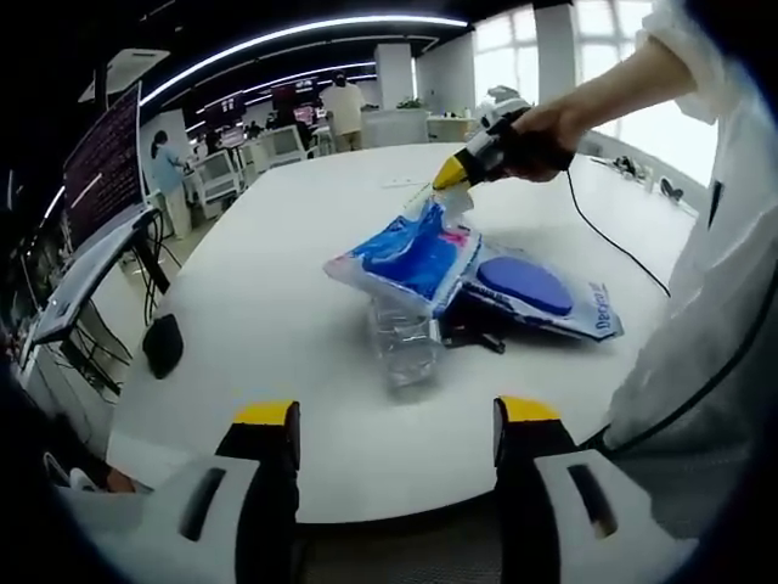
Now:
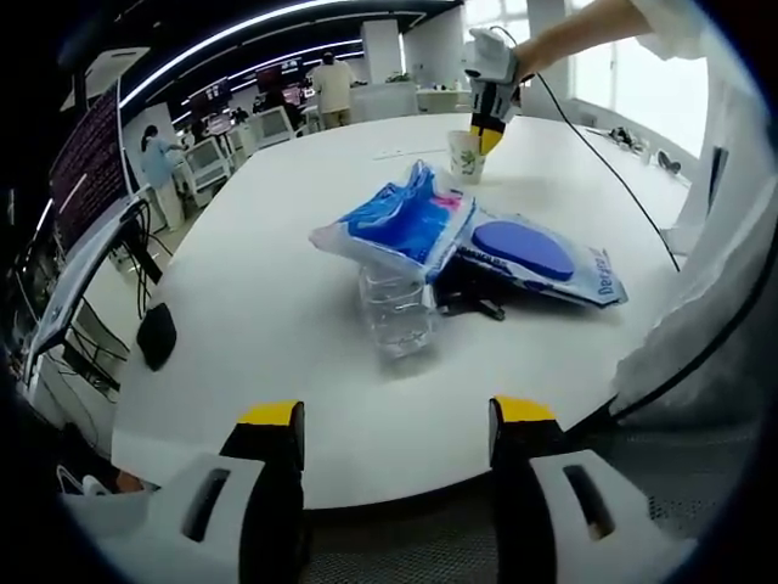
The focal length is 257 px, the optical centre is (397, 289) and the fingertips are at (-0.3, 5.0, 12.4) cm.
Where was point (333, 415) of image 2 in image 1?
[337, 436]
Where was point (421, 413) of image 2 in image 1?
[423, 437]
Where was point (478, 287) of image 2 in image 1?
[481, 321]
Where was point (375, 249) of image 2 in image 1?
[387, 285]
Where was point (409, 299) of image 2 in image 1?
[415, 331]
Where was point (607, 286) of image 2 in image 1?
[604, 320]
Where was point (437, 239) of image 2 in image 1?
[444, 275]
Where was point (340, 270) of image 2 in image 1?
[351, 298]
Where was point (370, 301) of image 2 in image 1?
[378, 330]
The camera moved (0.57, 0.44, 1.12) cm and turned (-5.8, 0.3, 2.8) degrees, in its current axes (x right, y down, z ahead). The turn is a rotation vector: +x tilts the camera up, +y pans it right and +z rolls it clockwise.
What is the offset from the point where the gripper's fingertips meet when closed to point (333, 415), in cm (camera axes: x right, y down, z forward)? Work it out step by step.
Match in image 1: (337, 436)
Lens distortion: large, but it has little effect on this depth
Without the rotation = (337, 436) rotated by (5.8, -0.3, -2.8) degrees = (345, 406)
Parallax in x = 345 − 333 = 12 px
Pixels from centre = 345 − 397 = -52 px
Depth = (focal length × move right − pixels from centre × move ahead) / parallax = (257 × 0.57 − (-52) × 1.12) / 12 = (146.49 − (-58.24)) / 12 = 204.73 / 12 = 17.1 cm
Right of the camera ≈ -4.7 cm
Down from the camera ≈ 9.4 cm
Offset = (right, down, depth) − fingertips = (-4.7, 9.4, 17.1) − (-0.3, 5.0, 12.4) = (-4.4, 4.4, 4.7) cm
Would closing now pinch that exact spot? no
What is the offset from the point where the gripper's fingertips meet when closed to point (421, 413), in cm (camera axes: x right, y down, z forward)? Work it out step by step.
Match in image 1: (423, 437)
Lens distortion: too large to triangulate
Estimated depth ≈ 16.1 cm
Right of the camera ≈ 1.6 cm
Down from the camera ≈ 8.5 cm
Offset = (right, down, depth) − fingertips = (1.6, 8.5, 16.1) − (-0.3, 5.0, 12.4) = (1.9, 3.5, 3.7) cm
Would closing now pinch that exact spot? no
